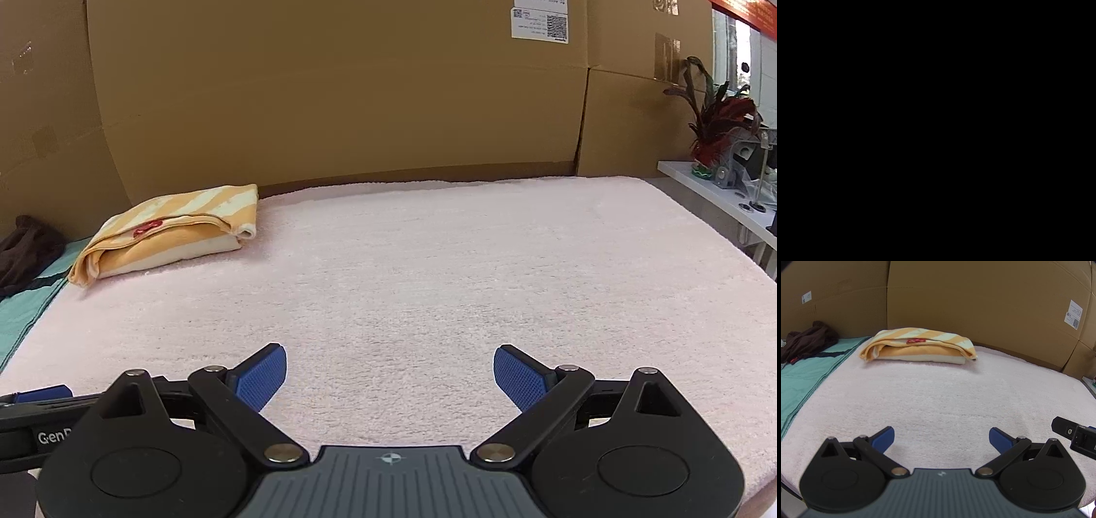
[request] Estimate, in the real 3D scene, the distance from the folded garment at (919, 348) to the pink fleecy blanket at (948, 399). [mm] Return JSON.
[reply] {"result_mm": 135}
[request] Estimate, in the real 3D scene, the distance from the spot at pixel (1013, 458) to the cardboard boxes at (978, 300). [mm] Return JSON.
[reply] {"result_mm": 392}
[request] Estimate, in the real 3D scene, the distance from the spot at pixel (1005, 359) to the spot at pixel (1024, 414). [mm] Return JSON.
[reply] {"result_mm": 216}
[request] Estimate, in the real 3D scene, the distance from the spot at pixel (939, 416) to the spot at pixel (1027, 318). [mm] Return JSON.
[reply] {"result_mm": 387}
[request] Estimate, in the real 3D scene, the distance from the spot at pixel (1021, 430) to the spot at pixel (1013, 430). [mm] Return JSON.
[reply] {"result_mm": 15}
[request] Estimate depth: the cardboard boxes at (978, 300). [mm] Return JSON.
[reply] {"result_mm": 334}
